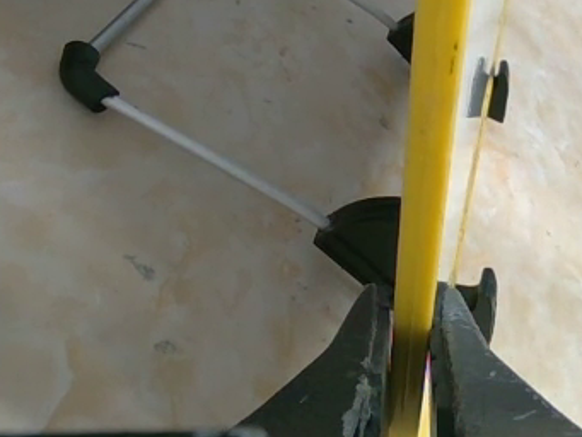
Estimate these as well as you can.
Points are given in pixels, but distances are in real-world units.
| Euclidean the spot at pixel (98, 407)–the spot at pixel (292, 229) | 9.8 centimeters |
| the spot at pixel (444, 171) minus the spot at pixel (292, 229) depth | -17.2 centimeters |
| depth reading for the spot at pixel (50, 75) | 24.7 centimeters |
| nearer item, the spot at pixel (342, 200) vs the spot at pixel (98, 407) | the spot at pixel (98, 407) |
